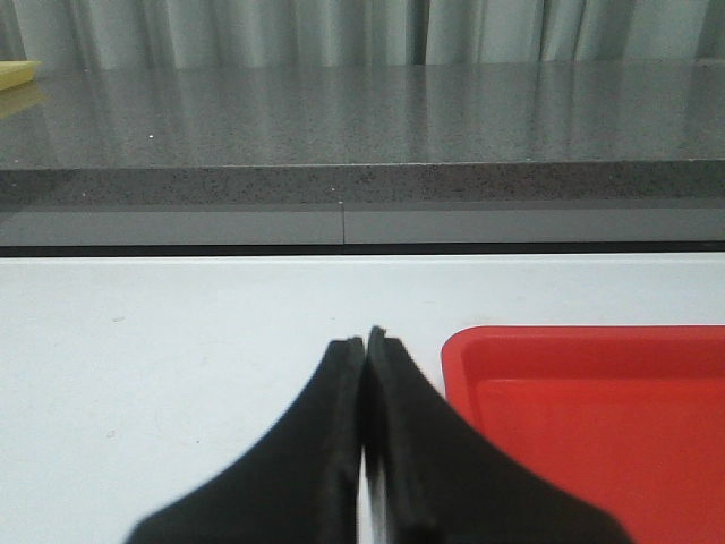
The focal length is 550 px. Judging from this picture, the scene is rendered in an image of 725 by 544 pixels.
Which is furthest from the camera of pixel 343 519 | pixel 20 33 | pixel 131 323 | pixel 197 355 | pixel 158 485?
pixel 20 33

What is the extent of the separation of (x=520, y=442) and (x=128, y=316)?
13.05 inches

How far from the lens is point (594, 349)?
0.38 m

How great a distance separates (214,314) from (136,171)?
0.17 meters

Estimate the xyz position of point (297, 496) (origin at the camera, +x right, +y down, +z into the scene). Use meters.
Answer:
(-0.008, 0.029, 0.064)

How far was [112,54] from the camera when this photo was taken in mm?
1075

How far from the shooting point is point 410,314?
0.47 m

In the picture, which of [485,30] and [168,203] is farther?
[485,30]

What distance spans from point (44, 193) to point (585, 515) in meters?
0.60

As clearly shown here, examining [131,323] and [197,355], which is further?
[131,323]

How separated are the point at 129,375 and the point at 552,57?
3.254 feet

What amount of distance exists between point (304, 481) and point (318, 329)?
38.7 cm

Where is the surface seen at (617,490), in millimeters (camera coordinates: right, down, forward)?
(138, 132, 305)

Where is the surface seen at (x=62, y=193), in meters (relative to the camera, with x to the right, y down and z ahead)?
(-0.295, -0.053, 0.551)

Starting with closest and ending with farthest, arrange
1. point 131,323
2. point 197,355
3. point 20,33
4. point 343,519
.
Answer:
point 343,519
point 197,355
point 131,323
point 20,33

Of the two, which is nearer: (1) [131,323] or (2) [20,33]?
(1) [131,323]

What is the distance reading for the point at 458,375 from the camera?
13.67 inches

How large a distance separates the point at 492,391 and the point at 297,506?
334mm

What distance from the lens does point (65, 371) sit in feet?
1.36

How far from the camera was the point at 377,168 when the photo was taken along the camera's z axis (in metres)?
0.52

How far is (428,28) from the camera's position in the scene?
1085 millimetres

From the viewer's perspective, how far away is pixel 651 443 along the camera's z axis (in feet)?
1.09

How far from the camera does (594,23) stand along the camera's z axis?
1.07m
